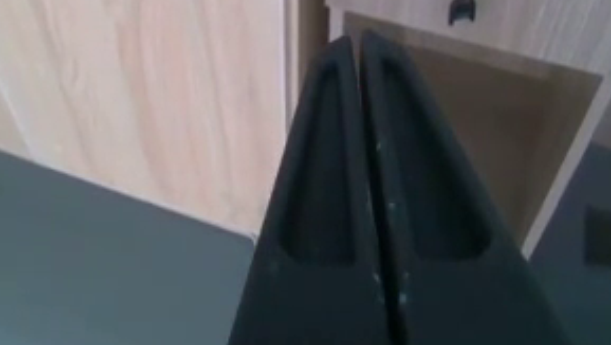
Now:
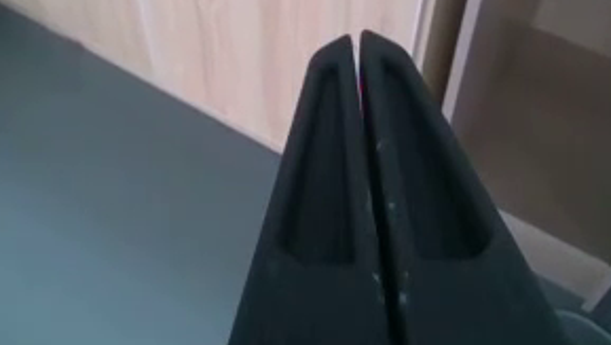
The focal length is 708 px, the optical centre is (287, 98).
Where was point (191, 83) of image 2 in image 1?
[72, 159]
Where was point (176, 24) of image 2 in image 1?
[45, 105]
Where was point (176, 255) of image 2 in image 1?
[84, 342]
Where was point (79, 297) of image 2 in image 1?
out of view
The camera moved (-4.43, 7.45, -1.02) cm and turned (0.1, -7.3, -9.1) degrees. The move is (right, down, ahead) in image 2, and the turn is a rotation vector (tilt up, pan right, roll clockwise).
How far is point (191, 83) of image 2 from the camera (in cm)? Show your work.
Match in image 1: (72, 159)
Lens distortion: small
Without the rotation = (72, 159) rotated by (-0.1, 7.3, 9.1) degrees = (160, 132)
Shift in y = 132 - 83 = 49 px
Pixels from centre = 132 - 98 = 34 px
Depth = (focal length * move down - pixels from centre * move ahead) / shift = (708 * 7.45 - 34 * (-1.02)) / 49 = (5274.6 - (-34.68)) / 49 = 5309.28 / 49 = 108.4 cm
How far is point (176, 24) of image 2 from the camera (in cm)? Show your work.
Match in image 1: (45, 105)
Lens distortion: small
Without the rotation = (45, 105) rotated by (-0.1, 7.3, 9.1) degrees = (143, 76)
Shift in y = 76 - 24 = 52 px
Pixels from centre = 76 - 98 = -22 px
Depth = (focal length * move down - pixels from centre * move ahead) / shift = (708 * 7.45 - (-22) * (-1.02)) / 52 = (5274.6 - 22.44) / 52 = 5252.16 / 52 = 101.0 cm
